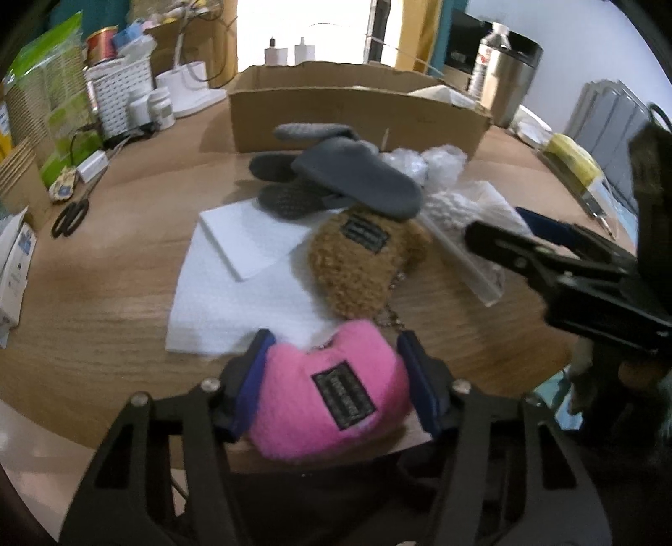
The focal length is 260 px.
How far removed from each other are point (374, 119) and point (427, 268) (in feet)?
0.474

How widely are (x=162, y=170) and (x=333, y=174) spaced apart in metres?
0.199

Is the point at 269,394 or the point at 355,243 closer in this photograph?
the point at 269,394

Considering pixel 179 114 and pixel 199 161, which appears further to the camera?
pixel 179 114

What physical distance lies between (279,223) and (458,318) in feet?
0.426

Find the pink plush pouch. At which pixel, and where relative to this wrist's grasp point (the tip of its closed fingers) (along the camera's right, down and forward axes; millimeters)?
(332,397), offset (0, 12, -43)

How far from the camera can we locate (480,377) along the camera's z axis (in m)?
0.123

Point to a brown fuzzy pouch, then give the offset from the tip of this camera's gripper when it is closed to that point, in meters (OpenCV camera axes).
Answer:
[361,265], offset (0.014, -0.038, -0.003)

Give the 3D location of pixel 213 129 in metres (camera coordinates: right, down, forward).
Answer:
(-0.150, -0.176, 0.259)

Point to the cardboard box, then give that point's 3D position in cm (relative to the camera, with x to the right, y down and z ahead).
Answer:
(357, 114), at (2.1, -14.0, 19.8)

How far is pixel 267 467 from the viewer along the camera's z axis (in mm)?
93

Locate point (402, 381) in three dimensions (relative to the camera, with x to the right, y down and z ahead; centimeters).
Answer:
(2.8, 4.5, 9.6)

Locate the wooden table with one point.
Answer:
(105, 303)

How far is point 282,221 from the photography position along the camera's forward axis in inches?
6.60

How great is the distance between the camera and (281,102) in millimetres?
181

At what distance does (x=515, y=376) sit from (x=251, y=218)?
0.205 meters

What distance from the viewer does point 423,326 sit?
140mm

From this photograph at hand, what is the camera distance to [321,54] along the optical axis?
1069mm

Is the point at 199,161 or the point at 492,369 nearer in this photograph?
the point at 492,369

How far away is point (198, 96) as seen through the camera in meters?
0.308

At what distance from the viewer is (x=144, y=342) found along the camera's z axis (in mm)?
117
